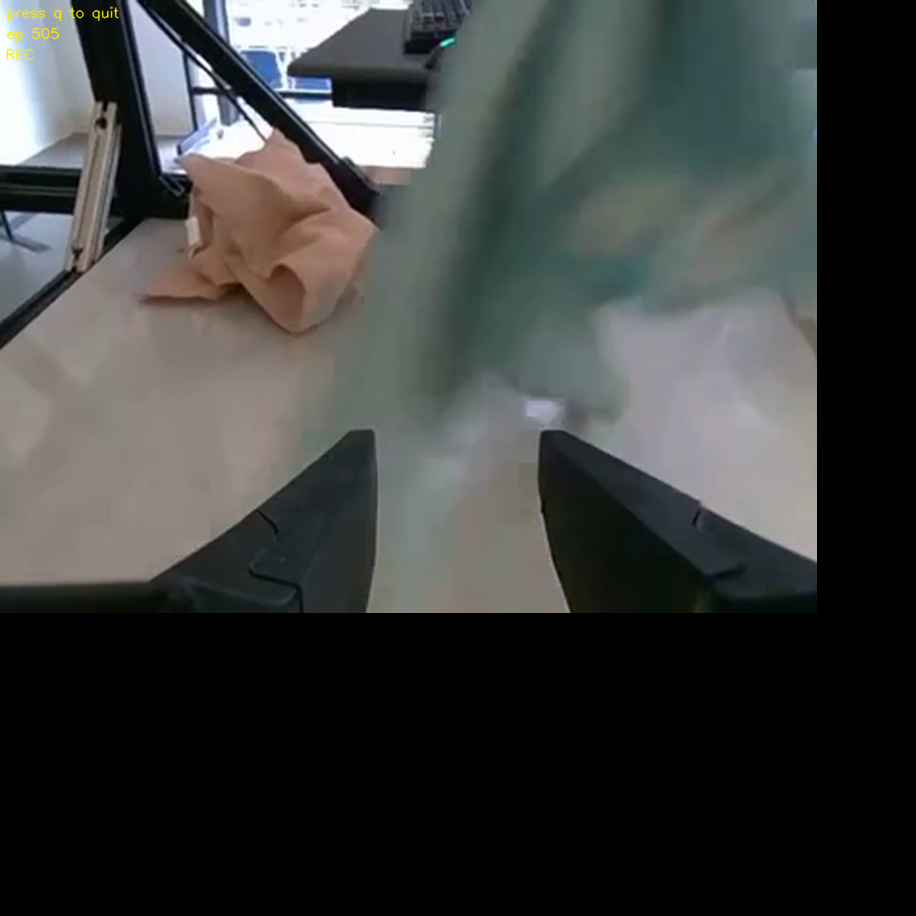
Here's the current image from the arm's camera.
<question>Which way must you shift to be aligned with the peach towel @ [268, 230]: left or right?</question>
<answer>Left.</answer>
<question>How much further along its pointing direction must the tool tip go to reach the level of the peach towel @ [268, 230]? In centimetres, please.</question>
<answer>36 cm.</answer>
